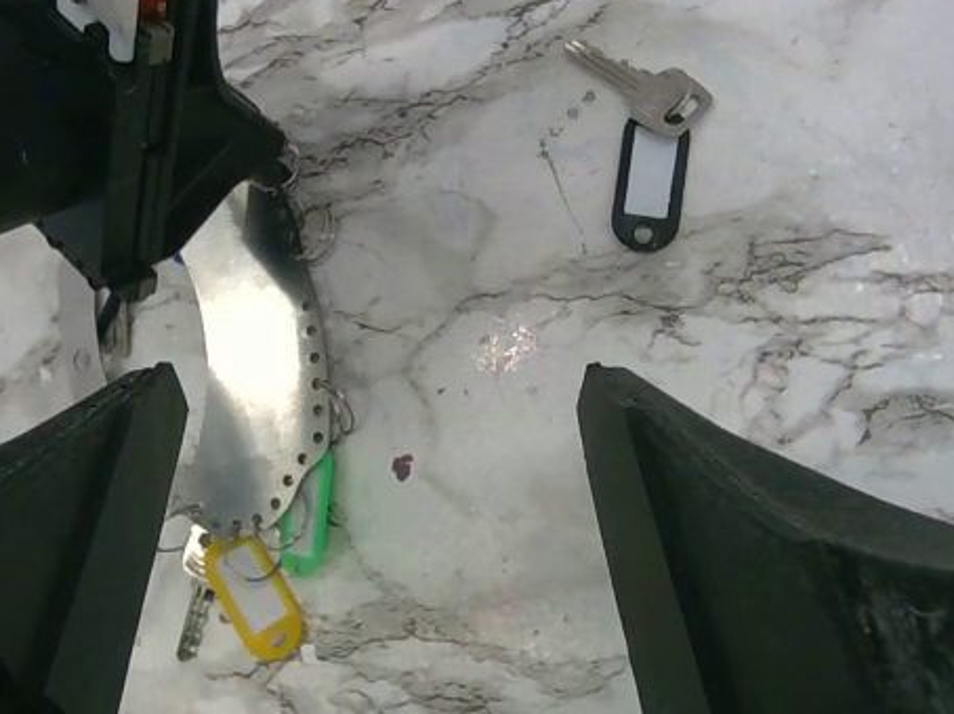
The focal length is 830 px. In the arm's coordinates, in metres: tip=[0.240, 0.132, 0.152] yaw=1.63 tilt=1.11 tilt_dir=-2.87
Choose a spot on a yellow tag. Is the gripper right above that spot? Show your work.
Yellow tag: at (255, 593)
Spot straight below the gripper: (553, 415)
Offset right in the image ~ -0.114 m
Offset up in the image ~ -0.063 m
Image right, in the arm's axes = (cos(yaw), sin(yaw)) = (cos(1.63), sin(1.63)) = (-0.059, 0.998)
Image up, in the arm's axes = (-sin(yaw), cos(yaw)) = (-0.998, -0.059)
Move = offset right * image right + offset up * image up = -0.114 * (-0.059, 0.998) + (-0.063) * (-0.998, -0.059) = (0.070, -0.110) m
New position = tip + move = (0.240, 0.132) + (0.070, -0.110) = (0.310, 0.022) m
Length of the move = sqrt(0.070**2 + (-0.110)**2) = 0.130 m
Lined up (within 0.02 m)? 0.130 >= 0.02, so no
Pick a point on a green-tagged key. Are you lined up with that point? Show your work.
Green-tagged key: at (305, 519)
Spot straight below the gripper: (553, 415)
Offset right in the image ~ -0.093 m
Offset up in the image ~ -0.036 m
Image right, in the arm's axes = (cos(yaw), sin(yaw)) = (cos(1.63), sin(1.63)) = (-0.059, 0.998)
Image up, in the arm's axes = (-sin(yaw), cos(yaw)) = (-0.998, -0.059)
Move = offset right * image right + offset up * image up = -0.093 * (-0.059, 0.998) + (-0.036) * (-0.998, -0.059) = (0.041, -0.091) m
New position = tip + move = (0.240, 0.132) + (0.041, -0.091) = (0.281, 0.041) m
Length of the move = sqrt(0.041**2 + (-0.091)**2) = 0.100 m
Lined up (within 0.02 m)? 0.100 >= 0.02, so no
